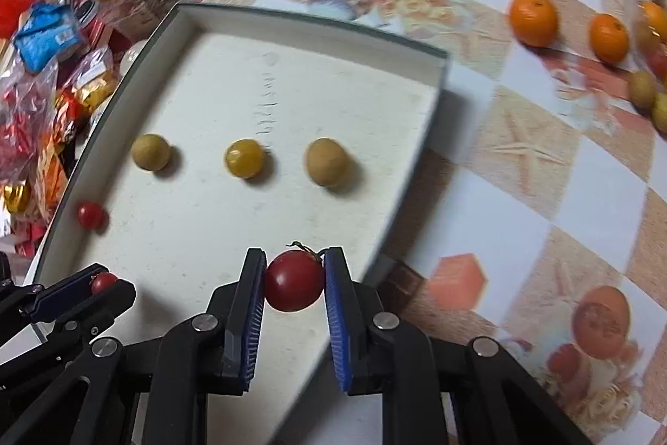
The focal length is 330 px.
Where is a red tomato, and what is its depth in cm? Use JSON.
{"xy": [293, 275], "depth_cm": 10.4}
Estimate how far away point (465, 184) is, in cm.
16.5
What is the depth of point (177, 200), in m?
0.210
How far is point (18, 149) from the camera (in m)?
0.414
